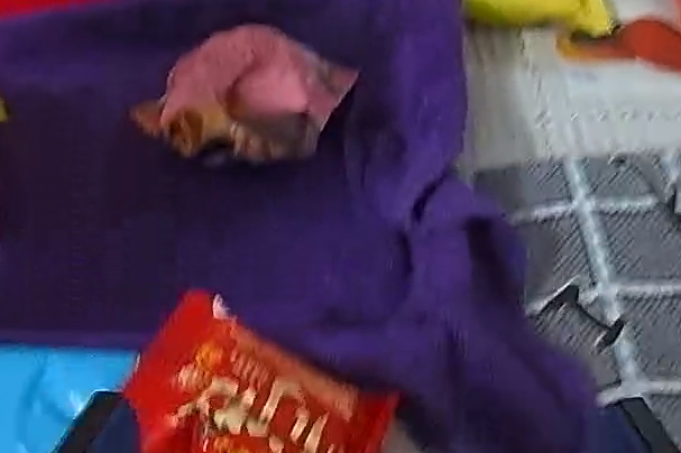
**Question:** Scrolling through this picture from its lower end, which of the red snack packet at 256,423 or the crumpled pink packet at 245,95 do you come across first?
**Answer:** The red snack packet.

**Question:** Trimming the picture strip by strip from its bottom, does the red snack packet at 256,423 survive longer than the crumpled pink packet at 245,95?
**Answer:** No.

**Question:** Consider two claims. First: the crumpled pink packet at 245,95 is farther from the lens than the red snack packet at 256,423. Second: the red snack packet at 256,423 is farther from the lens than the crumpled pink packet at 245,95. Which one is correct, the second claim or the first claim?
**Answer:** The first claim.

